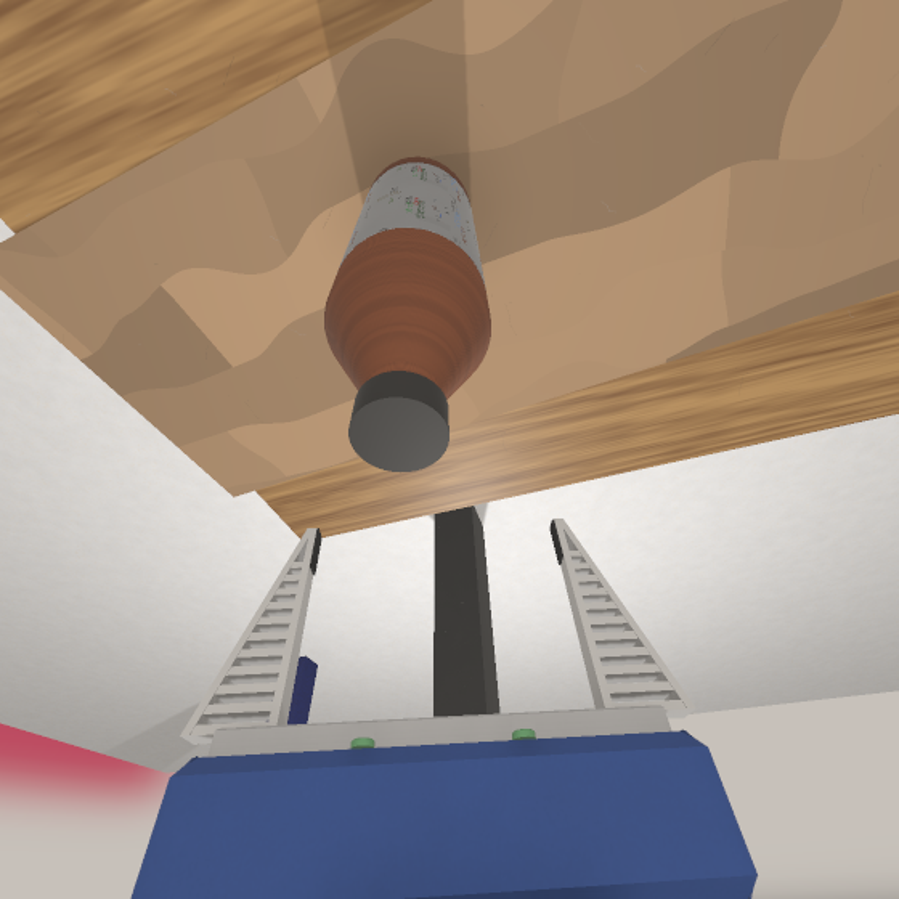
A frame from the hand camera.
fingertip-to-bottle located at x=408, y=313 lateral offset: left by 0.007 m
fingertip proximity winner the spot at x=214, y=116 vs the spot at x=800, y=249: the spot at x=214, y=116
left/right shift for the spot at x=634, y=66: right by 0.111 m
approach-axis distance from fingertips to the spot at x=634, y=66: 0.215 m
